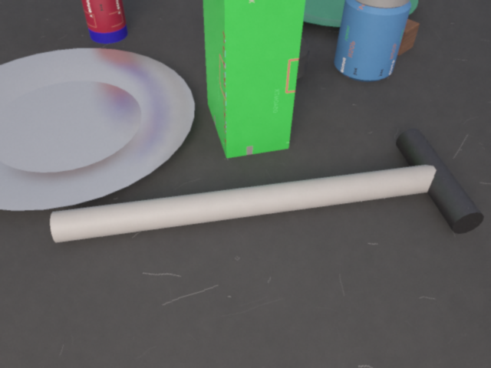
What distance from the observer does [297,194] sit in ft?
1.24

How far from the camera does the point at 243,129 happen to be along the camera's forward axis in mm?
422

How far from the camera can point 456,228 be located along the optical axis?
0.37 metres

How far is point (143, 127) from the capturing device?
465 mm

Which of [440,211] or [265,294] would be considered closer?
[265,294]

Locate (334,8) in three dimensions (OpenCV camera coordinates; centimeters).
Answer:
(13.3, -26.1, 67.7)

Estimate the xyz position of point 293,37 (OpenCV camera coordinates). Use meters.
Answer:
(0.039, -0.119, 0.369)

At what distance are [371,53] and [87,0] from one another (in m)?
0.35

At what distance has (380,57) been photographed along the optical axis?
516 millimetres

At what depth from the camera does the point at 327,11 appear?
671 mm

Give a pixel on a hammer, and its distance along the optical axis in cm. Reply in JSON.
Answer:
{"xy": [284, 198], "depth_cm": 37.7}

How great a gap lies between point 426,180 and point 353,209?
69 mm

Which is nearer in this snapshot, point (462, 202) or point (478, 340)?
point (478, 340)

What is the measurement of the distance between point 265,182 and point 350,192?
8.0 centimetres

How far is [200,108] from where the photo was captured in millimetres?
500

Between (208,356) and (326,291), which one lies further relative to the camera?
(326,291)

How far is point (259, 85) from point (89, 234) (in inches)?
7.36

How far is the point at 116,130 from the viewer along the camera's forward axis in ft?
1.52
